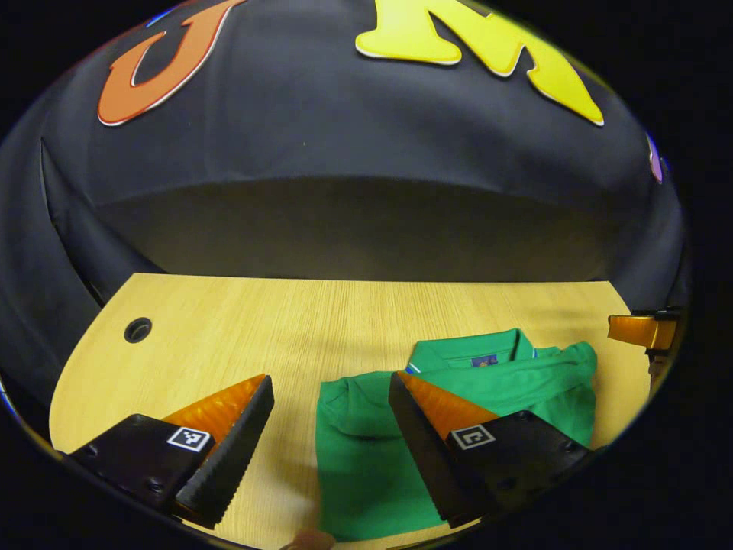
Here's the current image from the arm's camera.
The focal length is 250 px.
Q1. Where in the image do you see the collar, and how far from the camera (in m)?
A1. <472, 352>, 0.285 m

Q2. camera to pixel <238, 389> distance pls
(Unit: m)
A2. 0.105

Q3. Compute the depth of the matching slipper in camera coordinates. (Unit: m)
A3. Not in frame

